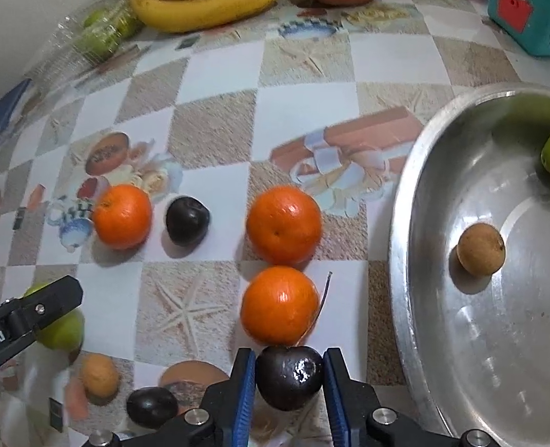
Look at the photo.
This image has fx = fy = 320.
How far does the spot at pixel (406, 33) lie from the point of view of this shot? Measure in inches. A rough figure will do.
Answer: approx. 8 in
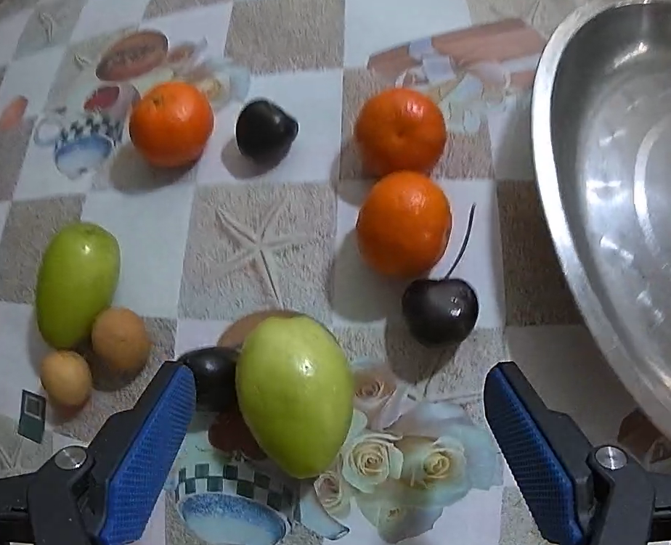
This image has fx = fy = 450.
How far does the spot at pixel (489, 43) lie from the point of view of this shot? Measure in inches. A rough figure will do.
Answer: approx. 8 in
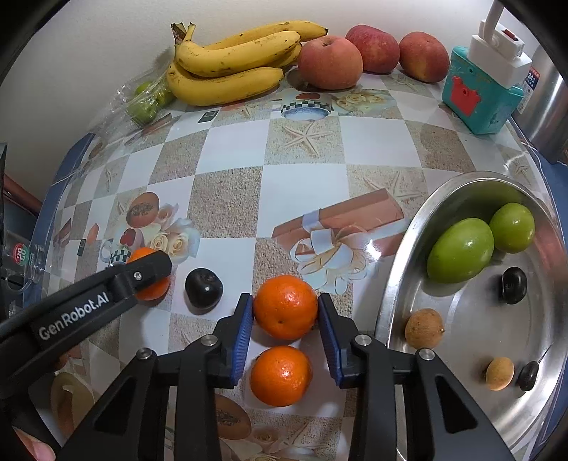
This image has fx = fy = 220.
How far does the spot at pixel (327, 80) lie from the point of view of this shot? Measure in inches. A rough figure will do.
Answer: approx. 7 in
